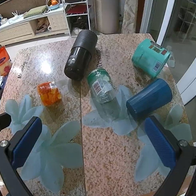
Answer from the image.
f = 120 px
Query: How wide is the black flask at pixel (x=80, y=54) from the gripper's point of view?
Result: 7.2 centimetres
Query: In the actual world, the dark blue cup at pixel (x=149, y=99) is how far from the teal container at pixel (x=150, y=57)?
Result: 11.8 centimetres
